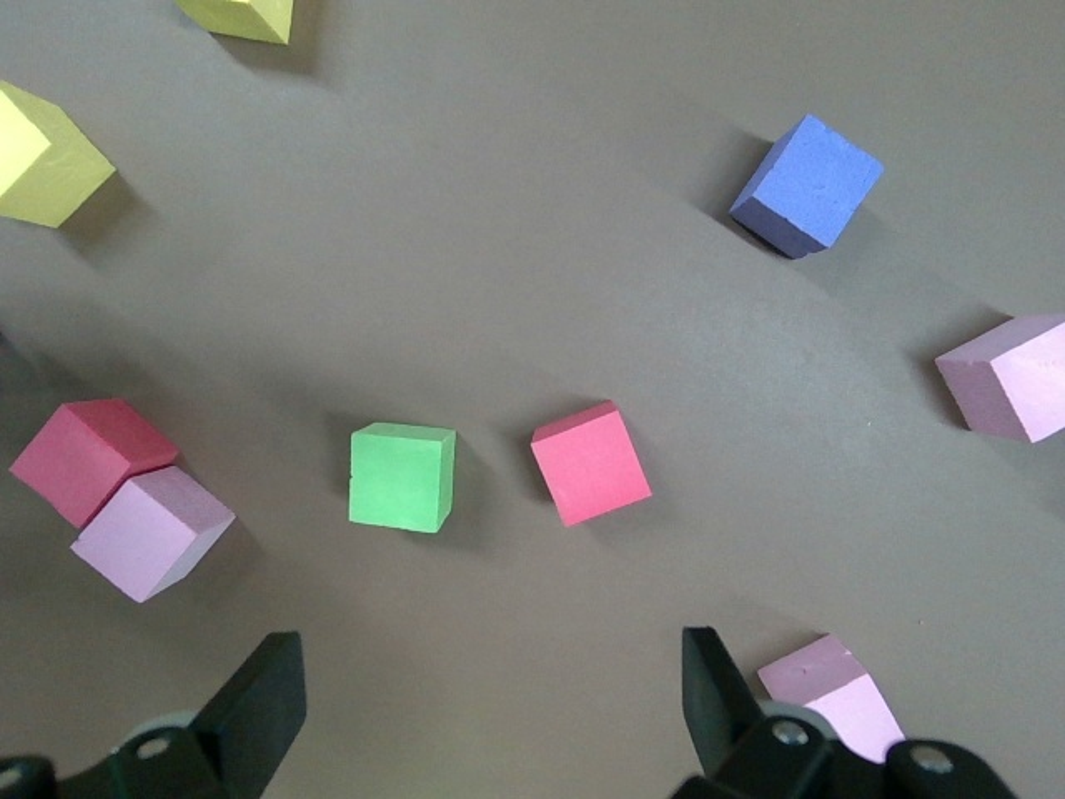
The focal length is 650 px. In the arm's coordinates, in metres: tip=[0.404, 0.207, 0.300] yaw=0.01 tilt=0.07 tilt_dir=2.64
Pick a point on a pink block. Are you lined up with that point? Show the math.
Pink block: pixel (586, 456)
Spot straight below the gripper: (540, 464)
Offset right in the picture ≈ 0.029 m
Offset up in the picture ≈ 0.005 m
Picture right, in the arm's axes = (cos(yaw), sin(yaw)) = (cos(0.01), sin(0.01)) = (1.000, 0.010)
Picture up, in the arm's axes = (-sin(yaw), cos(yaw)) = (-0.010, 1.000)
Move = offset right × picture right + offset up × picture up = 0.029 × (1.000, 0.010) + 0.005 × (-0.010, 1.000) = (0.029, 0.005) m
Target = tip + move = (0.404, 0.207) + (0.029, 0.005) = (0.433, 0.212) m
Length of the move = √(0.029² + 0.005²) = 0.029 m
Lined up (within 0.02 m)? 0.029 ≥ 0.02, so no
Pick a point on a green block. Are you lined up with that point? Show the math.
Green block: pixel (401, 461)
Spot straight below the gripper: (540, 464)
Offset right in the picture ≈ -0.088 m
Offset up in the picture ≈ 0.003 m
Picture right, in the arm's axes = (cos(yaw), sin(yaw)) = (cos(0.01), sin(0.01)) = (1.000, 0.010)
Picture up, in the arm's axes = (-sin(yaw), cos(yaw)) = (-0.010, 1.000)
Move = offset right × picture right + offset up × picture up = -0.088 × (1.000, 0.010) + 0.003 × (-0.010, 1.000) = (-0.088, 0.002) m
Target = tip + move = (0.404, 0.207) + (-0.088, 0.002) = (0.316, 0.209) m
Length of the move = √((-0.088)² + 0.002²) = 0.088 m
Lined up (within 0.02 m)? 0.088 ≥ 0.02, so no
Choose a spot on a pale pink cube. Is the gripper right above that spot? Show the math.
Pale pink cube: pixel (1004, 378)
Spot straight below the gripper: (540, 464)
Offset right in the picture ≈ 0.287 m
Offset up in the picture ≈ 0.053 m
Picture right, in the arm's axes = (cos(yaw), sin(yaw)) = (cos(0.01), sin(0.01)) = (1.000, 0.010)
Picture up, in the arm's axes = (-sin(yaw), cos(yaw)) = (-0.010, 1.000)
Move = offset right × picture right + offset up × picture up = 0.287 × (1.000, 0.010) + 0.053 × (-0.010, 1.000) = (0.286, 0.056) m
Target = tip + move = (0.404, 0.207) + (0.286, 0.056) = (0.690, 0.263) m
Length of the move = √(0.286² + 0.056²) = 0.291 m
Lined up (within 0.02 m)? 0.291 ≥ 0.02, so no
